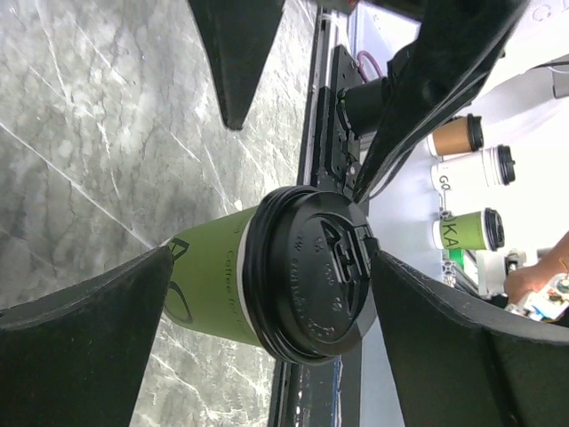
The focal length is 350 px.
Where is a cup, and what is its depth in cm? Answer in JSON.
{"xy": [271, 276], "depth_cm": 14.4}
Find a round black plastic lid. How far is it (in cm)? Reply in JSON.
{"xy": [492, 220], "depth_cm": 68.1}
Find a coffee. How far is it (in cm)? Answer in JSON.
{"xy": [460, 135], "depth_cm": 75.7}
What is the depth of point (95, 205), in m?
0.20
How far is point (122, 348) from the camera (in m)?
0.11
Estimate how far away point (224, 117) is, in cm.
19.6
